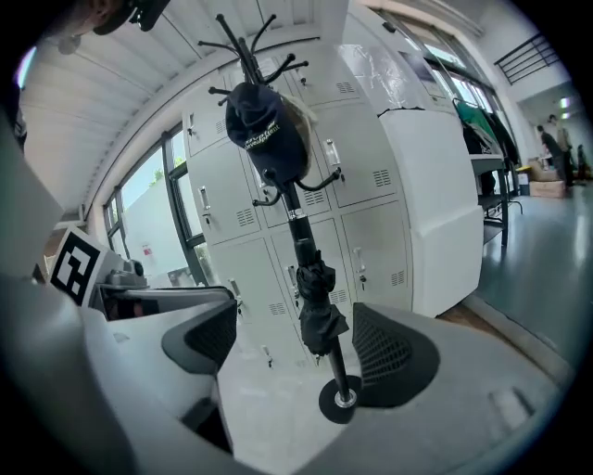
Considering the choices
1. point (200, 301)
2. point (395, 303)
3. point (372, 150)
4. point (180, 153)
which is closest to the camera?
point (200, 301)

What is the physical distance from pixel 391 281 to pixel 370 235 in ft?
0.824

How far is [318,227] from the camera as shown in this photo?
21.18 inches

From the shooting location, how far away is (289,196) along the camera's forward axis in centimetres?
31.5

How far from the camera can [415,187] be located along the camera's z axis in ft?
1.464

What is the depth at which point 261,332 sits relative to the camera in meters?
0.647

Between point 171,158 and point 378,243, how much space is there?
2306 millimetres

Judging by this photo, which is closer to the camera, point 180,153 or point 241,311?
point 241,311

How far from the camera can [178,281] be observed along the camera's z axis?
5.020 feet

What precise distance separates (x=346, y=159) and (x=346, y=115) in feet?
0.658

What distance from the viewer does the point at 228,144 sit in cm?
51.4

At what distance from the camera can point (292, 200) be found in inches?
12.45

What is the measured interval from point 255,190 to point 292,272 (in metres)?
0.368

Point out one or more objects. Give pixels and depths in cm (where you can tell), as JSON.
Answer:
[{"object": "dark cap", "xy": [263, 131], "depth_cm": 24.9}, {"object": "coat rack", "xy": [296, 217], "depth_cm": 31.2}, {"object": "umbrella", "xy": [320, 302]}]

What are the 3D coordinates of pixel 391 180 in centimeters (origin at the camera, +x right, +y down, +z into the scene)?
(39.2, -21.9, 47.6)

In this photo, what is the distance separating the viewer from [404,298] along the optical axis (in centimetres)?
54.9

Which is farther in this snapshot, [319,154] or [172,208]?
[172,208]

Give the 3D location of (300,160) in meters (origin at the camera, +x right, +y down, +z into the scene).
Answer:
(0.014, -0.158, 0.275)
